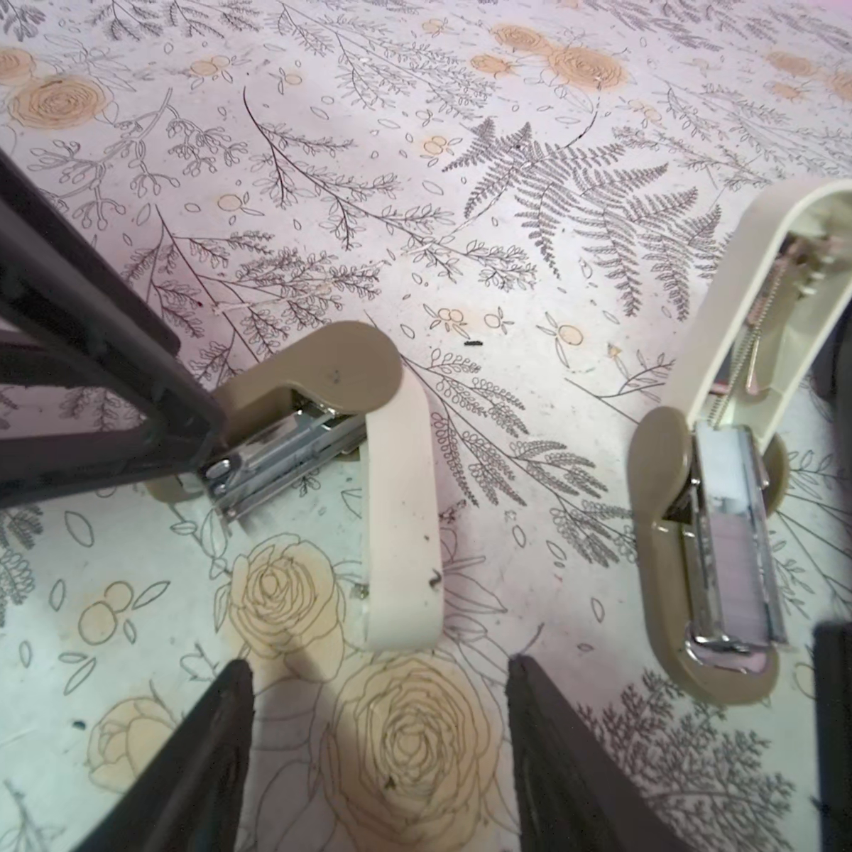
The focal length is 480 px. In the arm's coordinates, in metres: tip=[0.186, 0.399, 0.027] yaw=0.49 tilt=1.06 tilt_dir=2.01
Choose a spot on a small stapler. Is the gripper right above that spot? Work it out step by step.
Small stapler: at (708, 451)
Spot straight below the gripper: (368, 694)
Gap right in the picture ≈ 0.086 m
Gap up in the picture ≈ 0.051 m
Picture right, in the arm's axes = (cos(yaw), sin(yaw)) = (cos(0.49), sin(0.49)) = (0.882, 0.471)
Picture up, in the arm's axes = (-sin(yaw), cos(yaw)) = (-0.471, 0.882)
Move = gap right · picture right + gap up · picture up = 0.086 · (0.882, 0.471) + 0.051 · (-0.471, 0.882) = (0.052, 0.085) m
New position = tip + move = (0.186, 0.399) + (0.052, 0.085) = (0.238, 0.484) m
Length of the move = √(0.052² + 0.085²) = 0.100 m
Lined up (within 0.02 m)? 0.100 ≥ 0.02, so no
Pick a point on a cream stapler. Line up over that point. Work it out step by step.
Cream stapler: at (329, 397)
Spot straight below the gripper: (368, 694)
Gap right in the picture ≈ -0.012 m
Gap up in the picture ≈ 0.055 m
Picture right, in the arm's axes = (cos(yaw), sin(yaw)) = (cos(0.49), sin(0.49)) = (0.882, 0.471)
Picture up, in the arm's axes = (-sin(yaw), cos(yaw)) = (-0.471, 0.882)
Move = gap right · picture right + gap up · picture up = -0.012 · (0.882, 0.471) + 0.055 · (-0.471, 0.882) = (-0.036, 0.043) m
New position = tip + move = (0.186, 0.399) + (-0.036, 0.043) = (0.150, 0.442) m
Length of the move = √((-0.036)² + 0.043²) = 0.056 m
Already lined up (within 0.02 m)? 0.056 ≥ 0.02, so no
